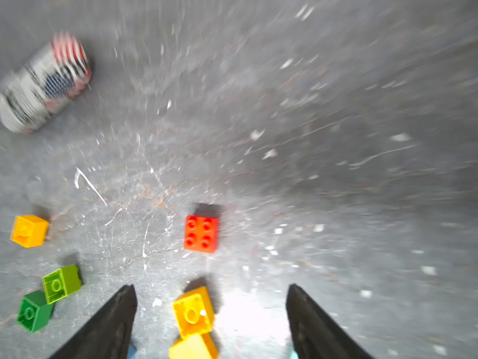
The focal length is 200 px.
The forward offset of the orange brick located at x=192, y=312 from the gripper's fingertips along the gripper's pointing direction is 60 millimeters.
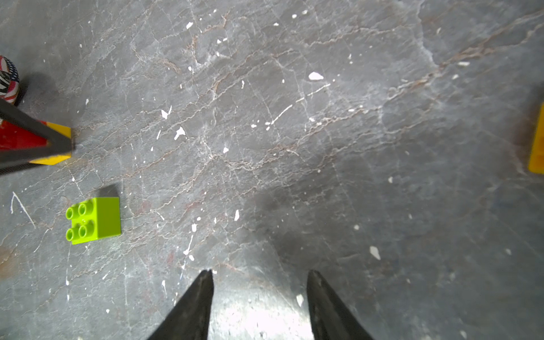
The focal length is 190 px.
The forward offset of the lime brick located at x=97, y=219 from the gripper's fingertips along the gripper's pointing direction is 56 millimeters.
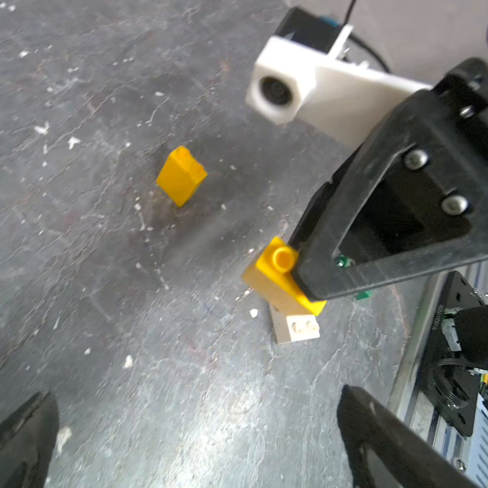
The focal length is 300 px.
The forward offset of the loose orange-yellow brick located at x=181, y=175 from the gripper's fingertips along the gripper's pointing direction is 174 millimeters.
